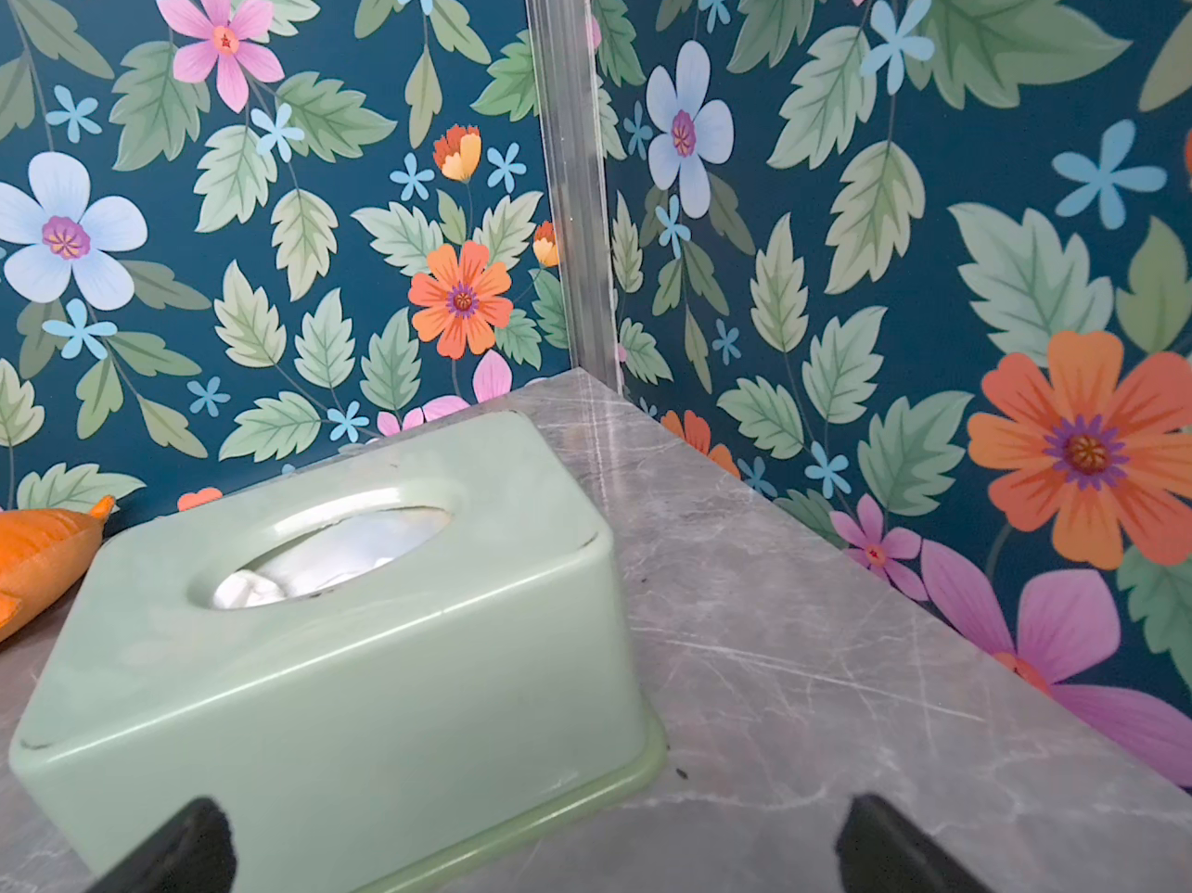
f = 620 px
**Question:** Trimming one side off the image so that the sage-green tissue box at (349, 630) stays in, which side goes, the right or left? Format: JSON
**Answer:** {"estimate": "right"}

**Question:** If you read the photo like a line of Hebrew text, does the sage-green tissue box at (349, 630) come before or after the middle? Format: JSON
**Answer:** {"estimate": "after"}

